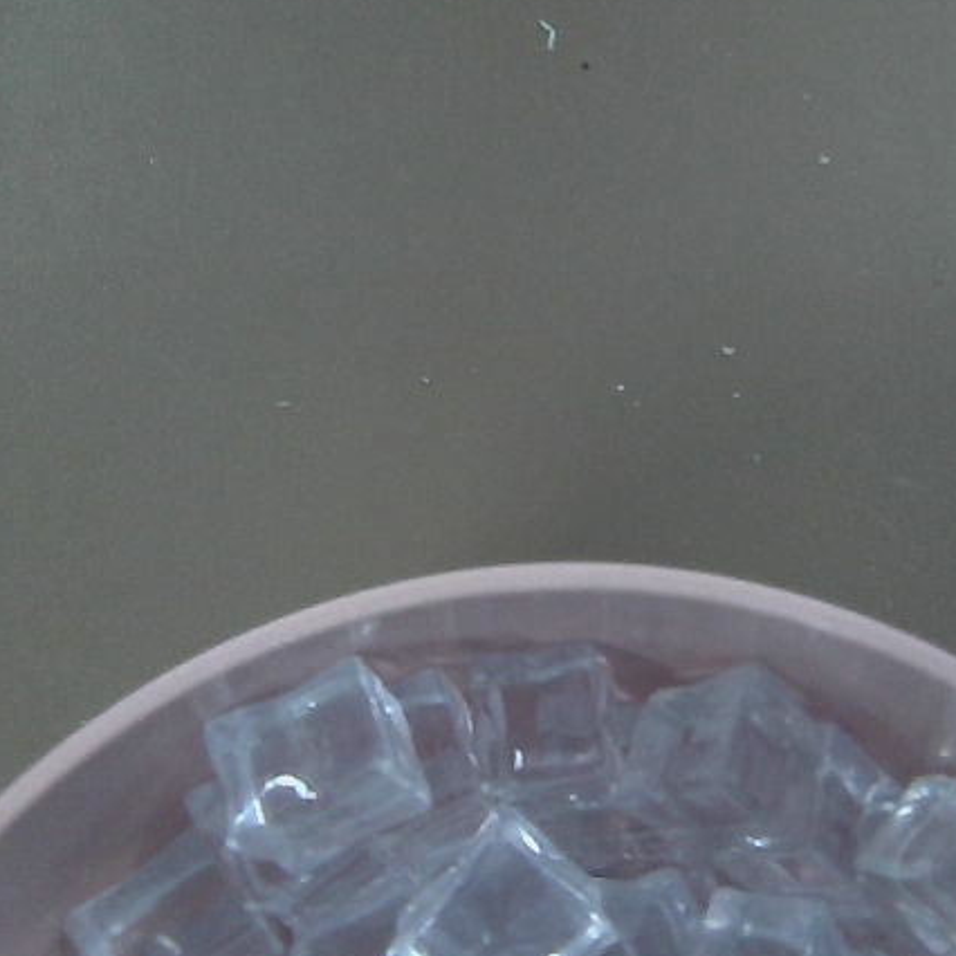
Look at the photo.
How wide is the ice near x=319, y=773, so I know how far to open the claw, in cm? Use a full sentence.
A grasp on the ice near x=319, y=773 requires a jaw opening of about 2.7 cm.

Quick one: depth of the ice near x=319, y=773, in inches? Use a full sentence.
The ice near x=319, y=773 is at a depth of 5.8 in.

